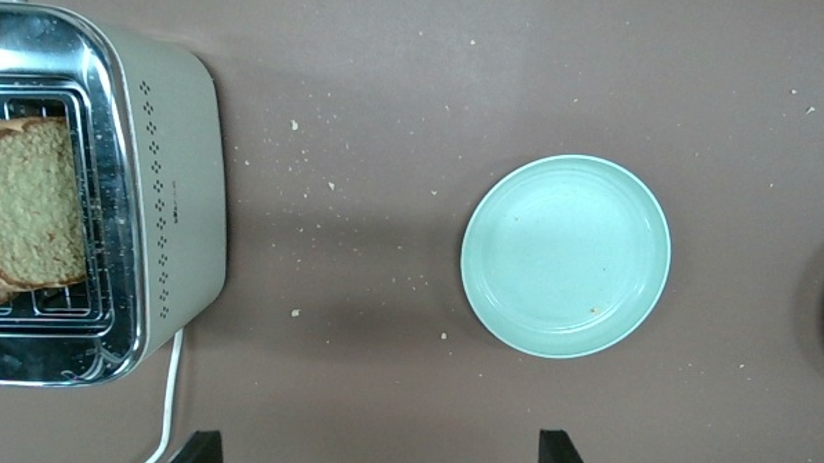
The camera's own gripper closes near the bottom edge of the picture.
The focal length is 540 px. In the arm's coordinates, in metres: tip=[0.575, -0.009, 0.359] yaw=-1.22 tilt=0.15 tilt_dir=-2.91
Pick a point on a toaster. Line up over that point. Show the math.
Toaster: pixel (133, 96)
Spot straight below the gripper: (412, 215)
Gap right in the image ≈ -0.171 m
Gap up in the image ≈ 0.113 m
Image right, in the arm's axes = (cos(yaw), sin(yaw)) = (cos(-1.22), sin(-1.22)) = (0.344, -0.939)
Image up, in the arm's axes = (-sin(yaw), cos(yaw)) = (0.939, 0.344)
Move = gap right × image right + gap up × image up = -0.171 × (0.344, -0.939) + 0.113 × (0.939, 0.344) = (0.047, 0.199) m
Target = tip + move = (0.575, -0.009) + (0.047, 0.199) = (0.622, 0.190) m
Length of the move = √(0.047² + 0.199²) = 0.204 m
Already lined up (within 0.02 m)? 0.204 ≥ 0.02, so no
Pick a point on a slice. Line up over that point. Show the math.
Slice: pixel (26, 225)
Spot straight below the gripper: (412, 215)
Gap right in the image ≈ -0.227 m
Gap up in the image ≈ 0.037 m
Image right, in the arm's axes = (cos(yaw), sin(yaw)) = (cos(-1.22), sin(-1.22)) = (0.344, -0.939)
Image up, in the arm's axes = (-sin(yaw), cos(yaw)) = (0.939, 0.344)
Move = gap right × image right + gap up × image up = -0.227 × (0.344, -0.939) + 0.037 × (0.939, 0.344) = (-0.043, 0.226) m
Target = tip + move = (0.575, -0.009) + (-0.043, 0.226) = (0.532, 0.217) m
Length of the move = √((-0.043)² + 0.226²) = 0.230 m
Already lined up (within 0.02 m)? 0.230 ≥ 0.02, so no
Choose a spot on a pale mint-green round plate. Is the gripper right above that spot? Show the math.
Pale mint-green round plate: pixel (567, 241)
Spot straight below the gripper: (412, 215)
Gap right in the image ≈ 0.152 m
Gap up in the image ≈ -0.028 m
Image right, in the arm's axes = (cos(yaw), sin(yaw)) = (cos(-1.22), sin(-1.22)) = (0.344, -0.939)
Image up, in the arm's axes = (-sin(yaw), cos(yaw)) = (0.939, 0.344)
Move = gap right × image right + gap up × image up = 0.152 × (0.344, -0.939) + (-0.028) × (0.939, 0.344) = (0.026, -0.152) m
Target = tip + move = (0.575, -0.009) + (0.026, -0.152) = (0.601, -0.161) m
Length of the move = √(0.026² + (-0.152)²) = 0.154 m
Lined up (within 0.02 m)? 0.154 ≥ 0.02, so no
